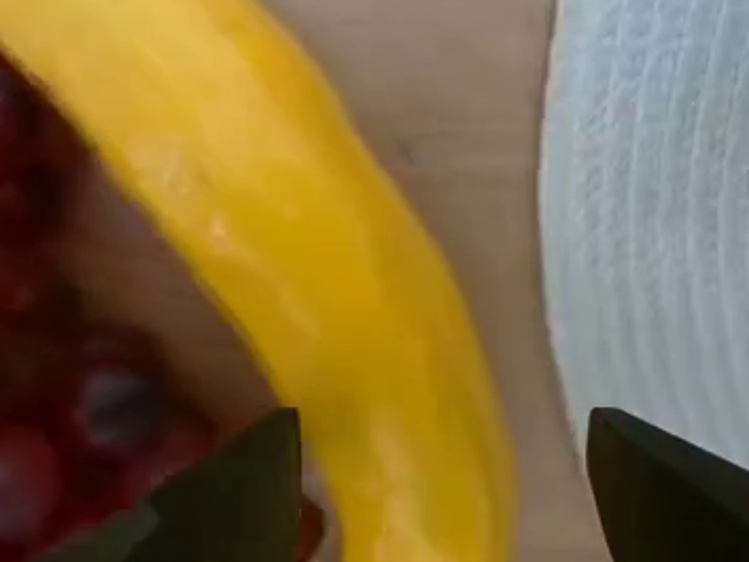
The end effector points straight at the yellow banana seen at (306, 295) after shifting 2.0 cm left and 2.3 cm up.
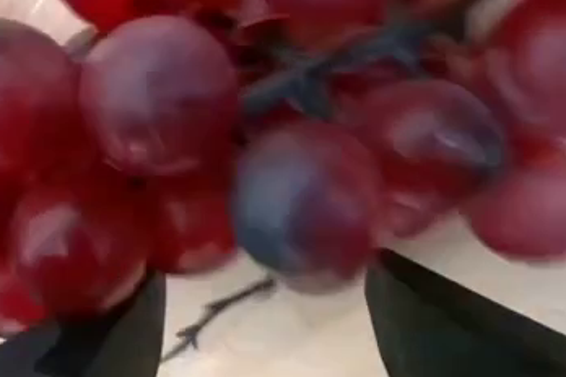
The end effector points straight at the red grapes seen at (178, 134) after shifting 1.5 cm left and 3.9 cm up.
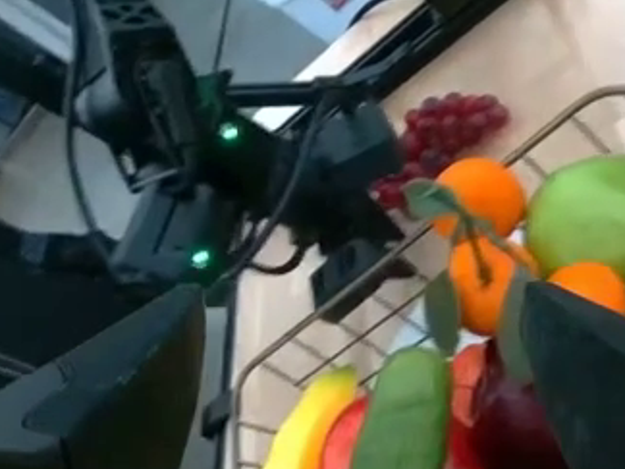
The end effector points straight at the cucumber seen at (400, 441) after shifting 2.5 cm right and 10.5 cm down.
